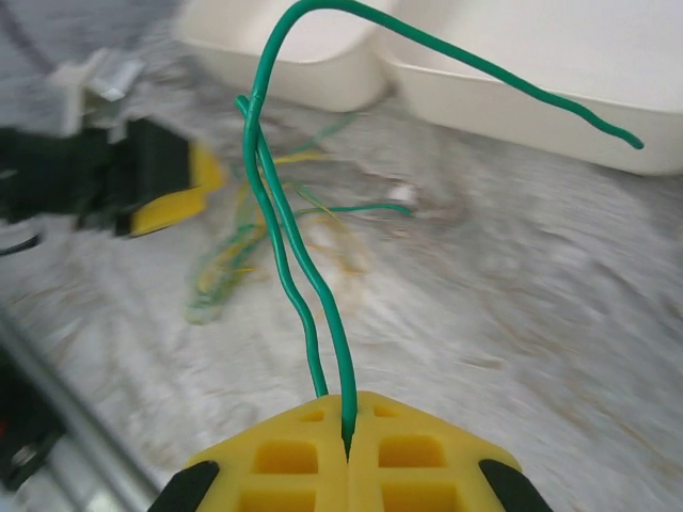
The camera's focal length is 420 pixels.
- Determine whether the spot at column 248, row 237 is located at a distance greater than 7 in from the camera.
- yes
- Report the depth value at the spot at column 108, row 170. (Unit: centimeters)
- 27.0 cm
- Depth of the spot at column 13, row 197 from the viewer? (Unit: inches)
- 10.1 in
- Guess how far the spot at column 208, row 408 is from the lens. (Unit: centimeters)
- 32.7 cm
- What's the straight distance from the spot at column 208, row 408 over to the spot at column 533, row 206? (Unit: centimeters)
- 29.0 cm
